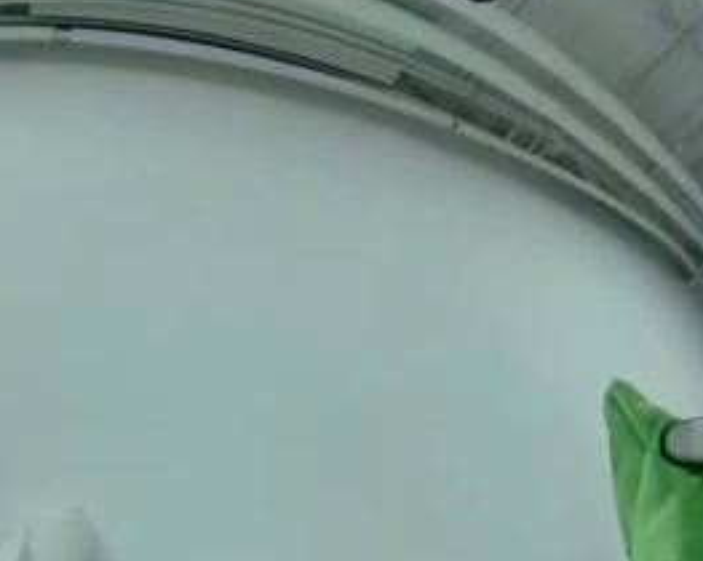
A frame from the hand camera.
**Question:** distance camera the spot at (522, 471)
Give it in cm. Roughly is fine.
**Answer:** 84 cm

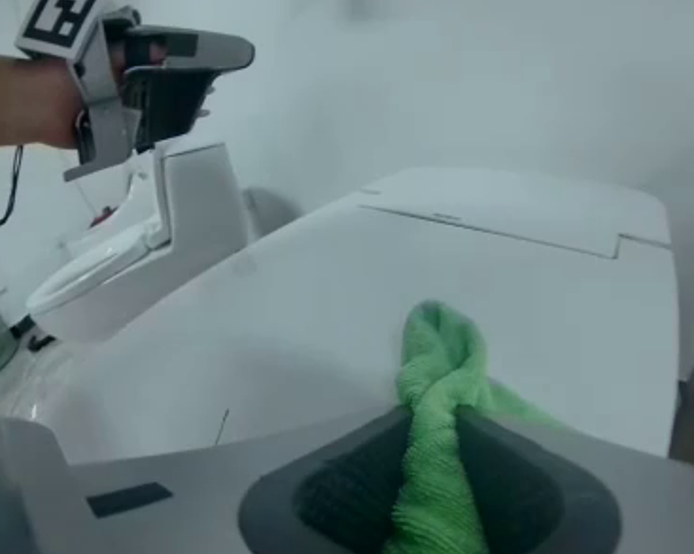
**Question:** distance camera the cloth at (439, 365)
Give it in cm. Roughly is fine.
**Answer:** 12 cm

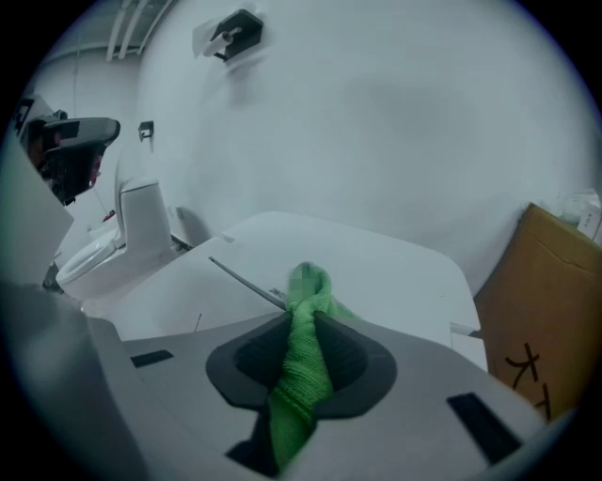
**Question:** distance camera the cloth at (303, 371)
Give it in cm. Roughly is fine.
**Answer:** 8 cm

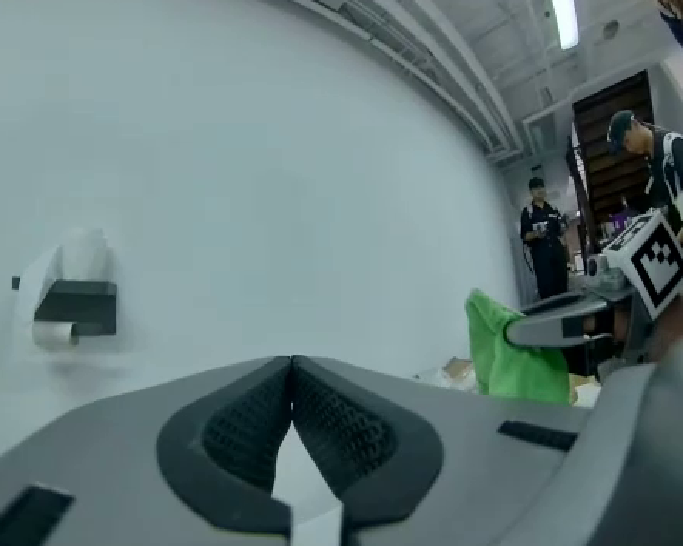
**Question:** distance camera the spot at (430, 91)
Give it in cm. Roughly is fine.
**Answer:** 173 cm

